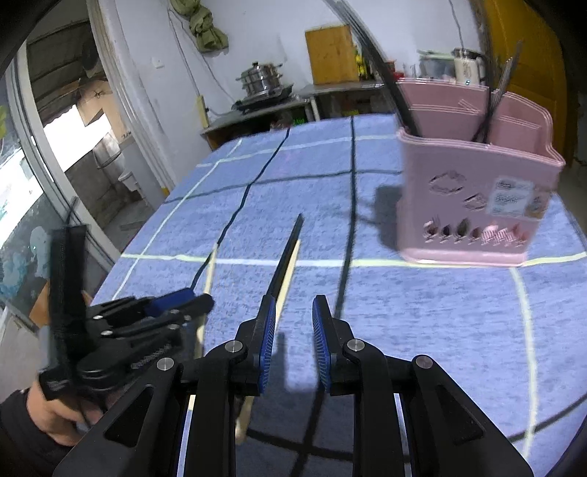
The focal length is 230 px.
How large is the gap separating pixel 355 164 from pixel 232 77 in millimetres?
1633

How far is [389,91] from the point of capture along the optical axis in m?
0.114

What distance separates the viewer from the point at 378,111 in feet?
3.946

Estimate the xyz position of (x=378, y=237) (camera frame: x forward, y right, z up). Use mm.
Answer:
(207, 83, 9)

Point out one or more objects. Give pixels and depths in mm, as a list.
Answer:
- pink utensil basket (473, 198): 118 mm
- black chopsticks (286, 257): 224 mm

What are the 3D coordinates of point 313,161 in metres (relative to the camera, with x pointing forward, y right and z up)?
(0.357, 0.037, 0.142)

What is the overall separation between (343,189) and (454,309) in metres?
0.195

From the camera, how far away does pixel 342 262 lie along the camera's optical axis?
0.199 m

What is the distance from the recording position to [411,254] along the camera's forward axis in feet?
0.582

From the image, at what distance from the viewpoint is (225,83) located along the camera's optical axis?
53.18 inches

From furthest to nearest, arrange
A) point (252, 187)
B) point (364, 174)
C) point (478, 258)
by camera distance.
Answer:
point (252, 187)
point (364, 174)
point (478, 258)

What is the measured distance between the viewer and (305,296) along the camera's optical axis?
0.187 meters

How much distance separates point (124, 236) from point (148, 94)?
1.803 m

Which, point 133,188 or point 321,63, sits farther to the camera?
point 133,188

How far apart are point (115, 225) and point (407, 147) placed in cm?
348.0

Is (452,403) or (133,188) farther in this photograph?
(133,188)

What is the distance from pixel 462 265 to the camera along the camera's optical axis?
6.08 inches

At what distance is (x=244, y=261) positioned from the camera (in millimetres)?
237
